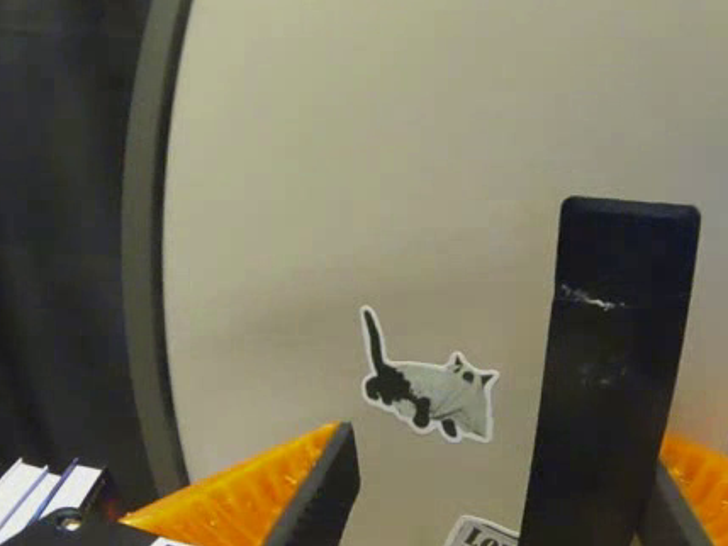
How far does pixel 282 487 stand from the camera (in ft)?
0.401

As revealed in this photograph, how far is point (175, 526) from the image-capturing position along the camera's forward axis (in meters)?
0.097

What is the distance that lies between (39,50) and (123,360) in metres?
0.432

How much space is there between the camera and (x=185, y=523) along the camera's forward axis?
99mm

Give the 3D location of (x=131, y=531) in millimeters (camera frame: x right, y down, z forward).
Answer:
(-47, 57, 86)

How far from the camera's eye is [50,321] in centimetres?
60.4

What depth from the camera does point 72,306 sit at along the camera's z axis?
0.610 metres

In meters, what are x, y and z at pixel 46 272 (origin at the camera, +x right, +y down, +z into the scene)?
(-0.393, 0.015, 0.587)

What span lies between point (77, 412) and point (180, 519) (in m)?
0.668

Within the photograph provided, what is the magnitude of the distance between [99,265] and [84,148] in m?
0.155

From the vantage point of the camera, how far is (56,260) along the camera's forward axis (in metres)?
0.588

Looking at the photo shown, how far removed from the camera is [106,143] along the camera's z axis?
56.4 cm

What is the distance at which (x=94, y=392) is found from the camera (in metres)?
0.645

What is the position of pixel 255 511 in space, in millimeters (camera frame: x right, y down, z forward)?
(-27, 60, 110)

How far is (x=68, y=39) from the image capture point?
507 millimetres
